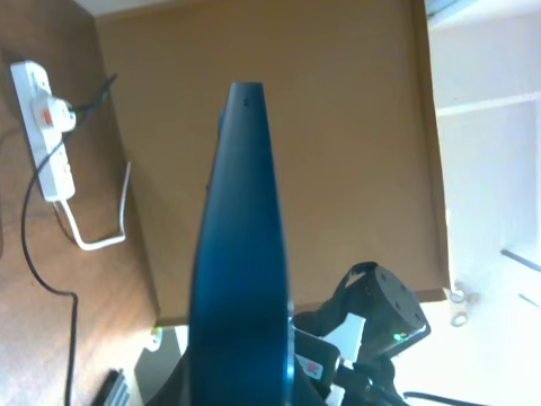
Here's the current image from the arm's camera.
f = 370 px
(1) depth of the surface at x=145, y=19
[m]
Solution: 0.89 metres
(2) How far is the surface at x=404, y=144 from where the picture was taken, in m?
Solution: 0.92 metres
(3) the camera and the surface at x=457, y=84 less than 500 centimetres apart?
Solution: yes
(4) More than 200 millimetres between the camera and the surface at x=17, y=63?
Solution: yes
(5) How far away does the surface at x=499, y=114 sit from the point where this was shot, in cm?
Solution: 238 centimetres
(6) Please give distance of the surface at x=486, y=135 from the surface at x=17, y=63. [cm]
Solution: 258 centimetres
